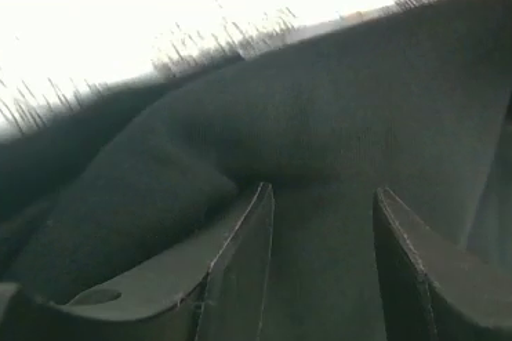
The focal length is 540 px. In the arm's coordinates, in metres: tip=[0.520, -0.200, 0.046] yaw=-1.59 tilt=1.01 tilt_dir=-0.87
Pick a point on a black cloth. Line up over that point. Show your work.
Black cloth: pixel (394, 102)
Going straight down, the gripper lands at: (283, 185)
Offset right in the picture ≈ 0.055 m
Offset up in the picture ≈ 0.015 m
Picture right, in the arm's axes = (cos(yaw), sin(yaw)) = (cos(-1.59), sin(-1.59)) = (-0.019, -1.000)
Picture up, in the arm's axes = (-sin(yaw), cos(yaw)) = (1.000, -0.019)
Move = offset right × picture right + offset up × picture up = 0.055 × (-0.019, -1.000) + 0.015 × (1.000, -0.019) = (0.014, -0.055) m
Target = tip + move = (0.520, -0.200) + (0.014, -0.055) = (0.534, -0.255) m
Length of the move = √(0.014² + (-0.055)²) = 0.057 m
Lined up already (within 0.02 m)? 0.057 ≥ 0.02, so no
